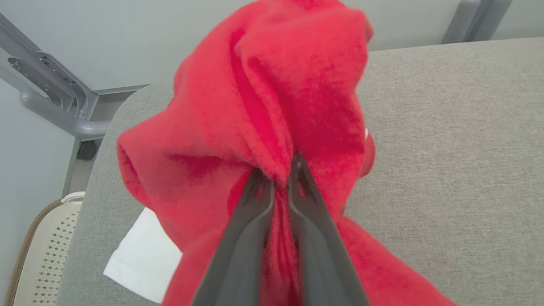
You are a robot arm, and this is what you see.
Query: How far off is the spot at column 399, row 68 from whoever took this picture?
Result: 33.2 cm.
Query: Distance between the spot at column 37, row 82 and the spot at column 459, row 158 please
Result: 83.4 cm.
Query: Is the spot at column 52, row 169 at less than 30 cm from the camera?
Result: No.
